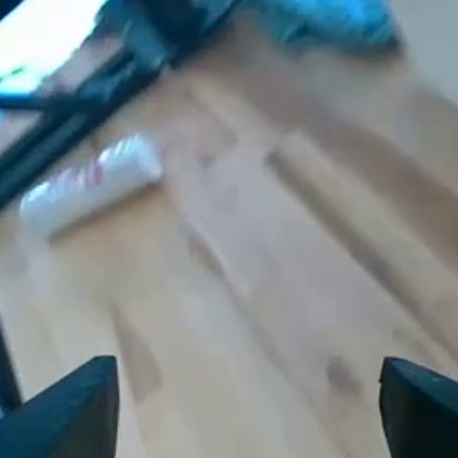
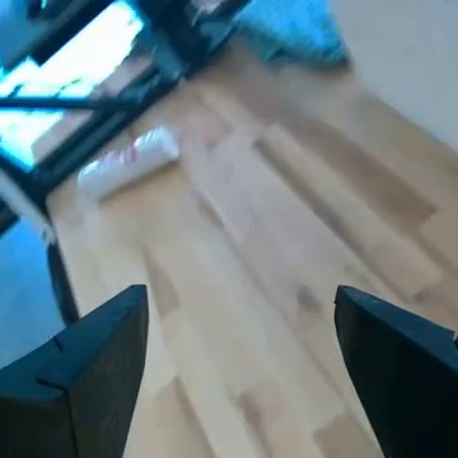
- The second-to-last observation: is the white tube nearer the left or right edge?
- Left
